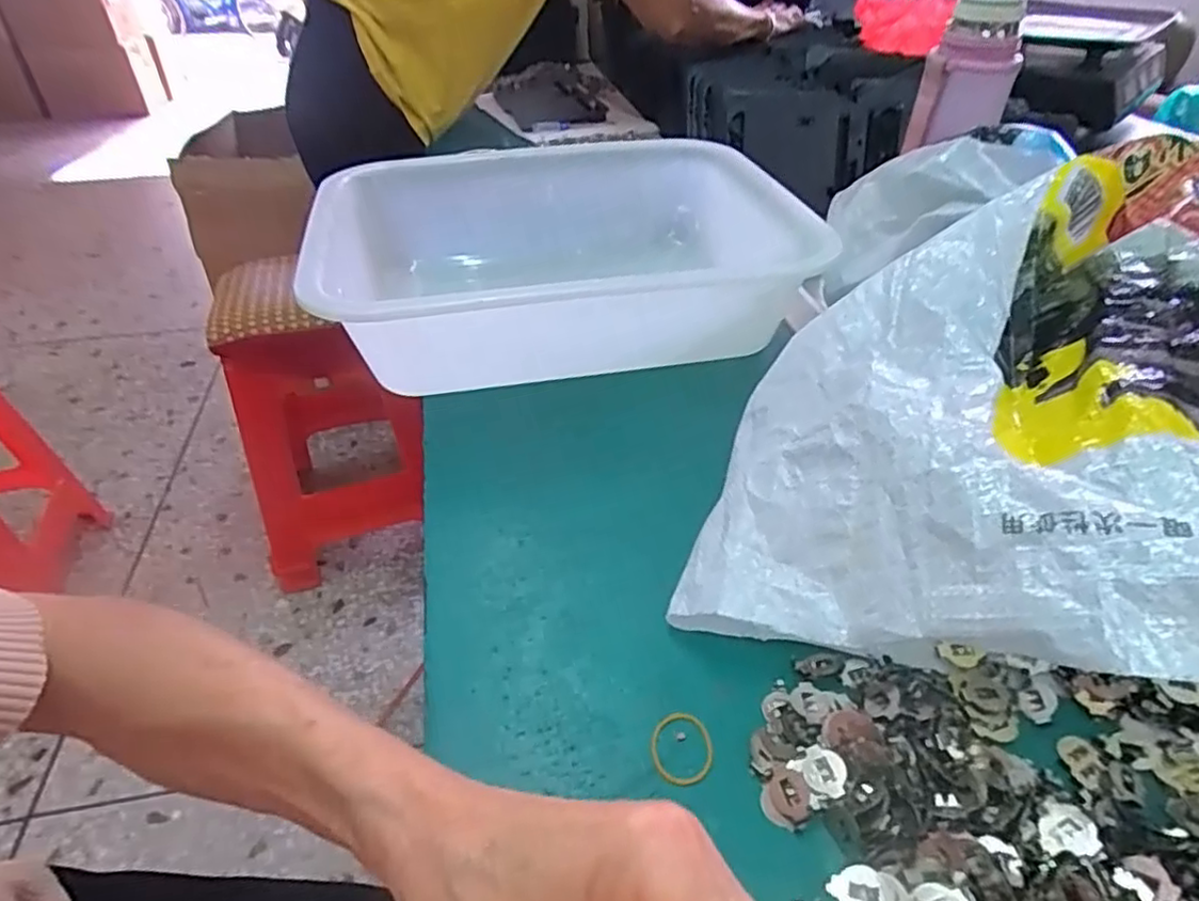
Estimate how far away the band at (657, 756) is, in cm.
29.4
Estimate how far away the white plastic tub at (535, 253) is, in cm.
56.4
